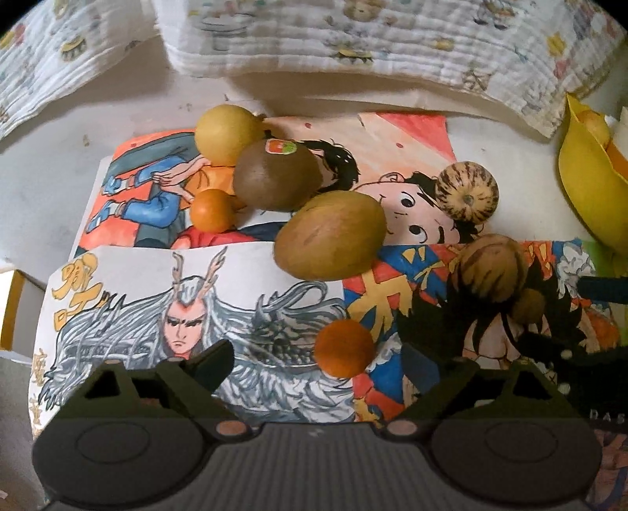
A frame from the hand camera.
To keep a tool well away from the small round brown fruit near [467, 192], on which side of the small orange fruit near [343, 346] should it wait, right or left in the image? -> left
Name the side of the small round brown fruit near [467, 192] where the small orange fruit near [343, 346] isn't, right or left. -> right
